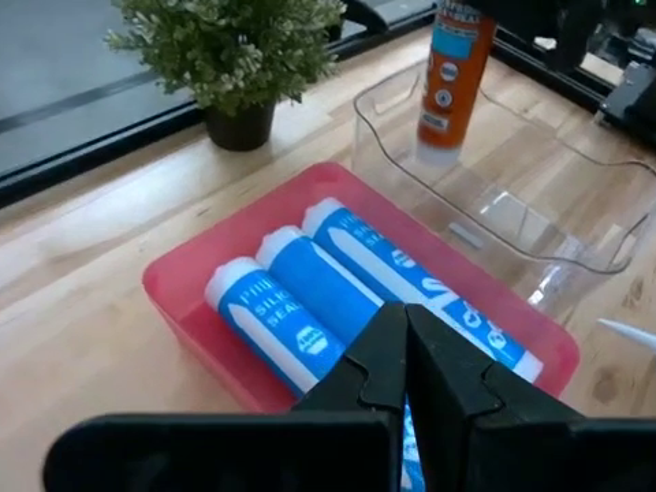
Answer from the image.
> distance from camera to the point at (476, 403) (inches)? Roughly is fine. Don't use digits.
two inches
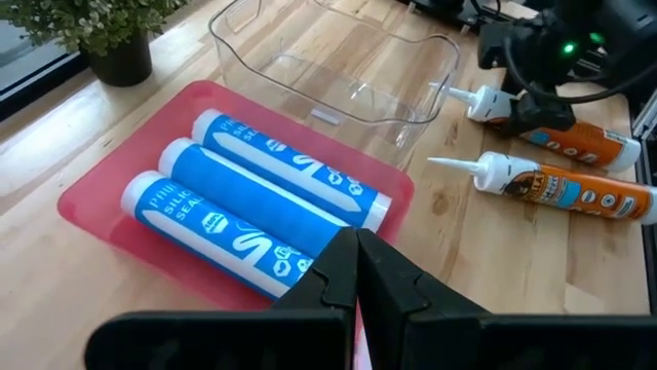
> distance from camera to the point at (263, 249) (inches)? Roughly is fine. Don't use digits.
eleven inches
